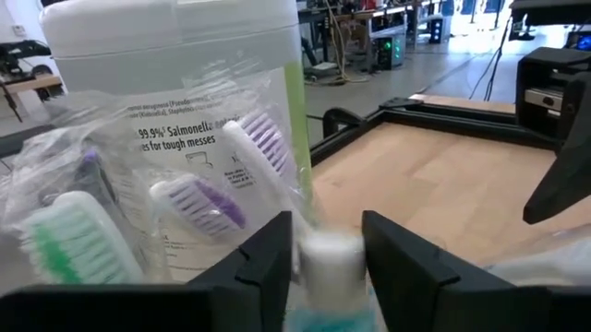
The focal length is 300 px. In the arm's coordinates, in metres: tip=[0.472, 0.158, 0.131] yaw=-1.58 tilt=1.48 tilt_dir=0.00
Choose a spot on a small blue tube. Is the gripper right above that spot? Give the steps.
Small blue tube: at (330, 277)
Where the gripper would land: below the image
Error right in the image ≈ -0.001 m
Error up in the image ≈ -0.021 m (as if seen from straight overhead; perspective puts the point's pixel above the landing spot)
Image right, in the arm's axes = (cos(yaw), sin(yaw)) = (cos(-1.58), sin(-1.58)) = (-0.009, -1.000)
Image up, in the arm's axes = (-sin(yaw), cos(yaw)) = (1.000, -0.009)
Move = error right × image right + error up × image up = -0.001 × (-0.009, -1.000) + (-0.021) × (1.000, -0.009) = (-0.021, 0.001) m
New position = tip + move = (0.472, 0.158) + (-0.021, 0.001) = (0.451, 0.159) m
Length of the move = √((-0.021)² + 0.001²) = 0.021 m
Lined up (within 0.02 m)? 0.021 ≥ 0.02, so no
